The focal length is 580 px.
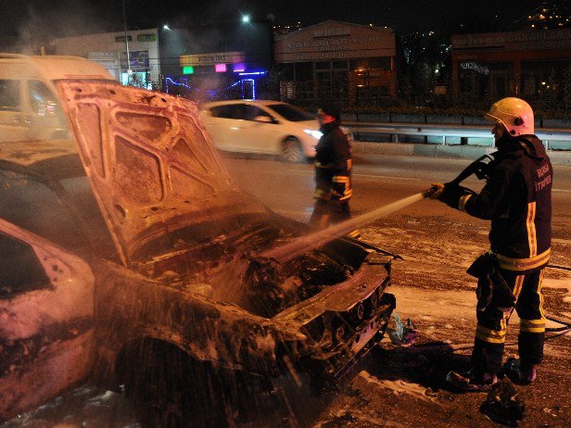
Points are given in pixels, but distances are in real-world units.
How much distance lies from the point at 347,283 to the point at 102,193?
1.62m

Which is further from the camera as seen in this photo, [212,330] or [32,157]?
[32,157]

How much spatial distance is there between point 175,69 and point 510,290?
130ft

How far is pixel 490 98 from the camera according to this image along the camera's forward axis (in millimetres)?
23062

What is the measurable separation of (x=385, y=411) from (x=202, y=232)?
1717 mm

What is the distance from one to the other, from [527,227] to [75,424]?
299 cm

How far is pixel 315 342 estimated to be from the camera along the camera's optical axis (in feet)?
10.1

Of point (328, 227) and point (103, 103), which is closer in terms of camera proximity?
point (103, 103)

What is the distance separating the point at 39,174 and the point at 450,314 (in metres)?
3.47

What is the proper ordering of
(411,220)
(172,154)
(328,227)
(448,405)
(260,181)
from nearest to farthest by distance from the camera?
(448,405)
(172,154)
(328,227)
(411,220)
(260,181)

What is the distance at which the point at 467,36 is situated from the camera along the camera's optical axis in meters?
29.2

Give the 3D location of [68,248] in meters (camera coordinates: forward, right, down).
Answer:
(3.44, -1.28, 0.21)

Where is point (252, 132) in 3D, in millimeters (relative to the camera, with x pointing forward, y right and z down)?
(15002, -849, -2119)

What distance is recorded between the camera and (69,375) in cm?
323

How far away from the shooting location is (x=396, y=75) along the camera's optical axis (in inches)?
1154

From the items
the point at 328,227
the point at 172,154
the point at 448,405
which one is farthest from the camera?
the point at 328,227

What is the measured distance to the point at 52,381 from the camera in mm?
3152

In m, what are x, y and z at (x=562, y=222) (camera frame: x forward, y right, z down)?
(8.13, 3.91, 0.12)

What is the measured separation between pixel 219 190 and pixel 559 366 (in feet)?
9.27

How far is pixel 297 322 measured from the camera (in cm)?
308

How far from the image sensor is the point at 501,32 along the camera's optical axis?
28.1 m

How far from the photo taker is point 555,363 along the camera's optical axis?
4134 mm

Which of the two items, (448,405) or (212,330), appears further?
(448,405)
